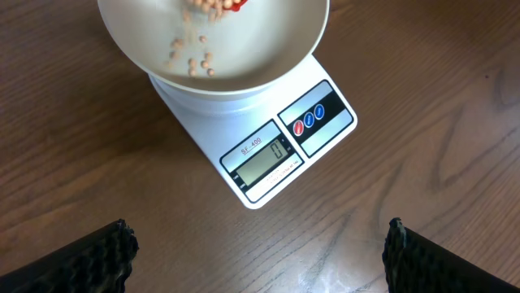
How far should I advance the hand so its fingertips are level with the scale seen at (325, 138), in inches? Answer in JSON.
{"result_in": 7}

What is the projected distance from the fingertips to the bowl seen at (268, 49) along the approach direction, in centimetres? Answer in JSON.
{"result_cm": 20}

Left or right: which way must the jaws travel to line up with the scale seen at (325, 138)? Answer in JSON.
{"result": "right"}

